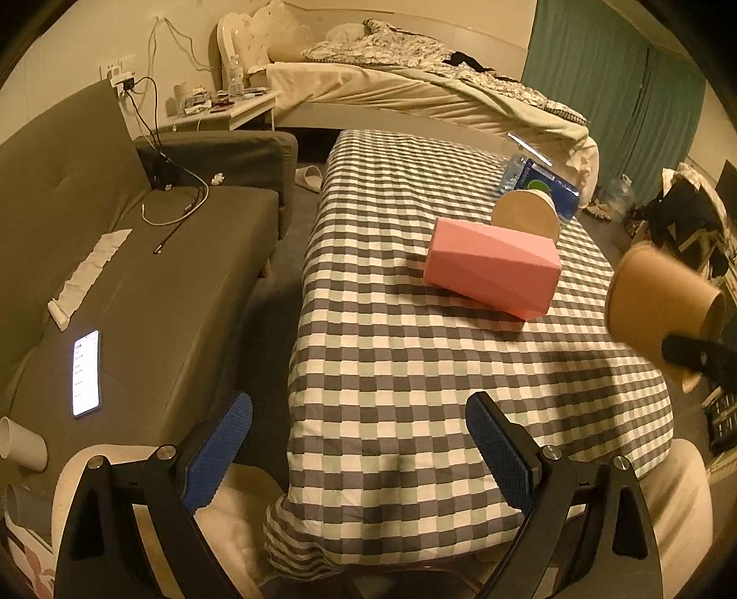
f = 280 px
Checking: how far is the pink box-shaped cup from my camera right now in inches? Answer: 6.9 in
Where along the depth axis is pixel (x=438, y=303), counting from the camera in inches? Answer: 8.0 in
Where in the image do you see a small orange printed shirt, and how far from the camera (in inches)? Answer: I don't see the small orange printed shirt anywhere in the frame.
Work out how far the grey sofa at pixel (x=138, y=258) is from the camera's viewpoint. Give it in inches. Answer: 18.9 in
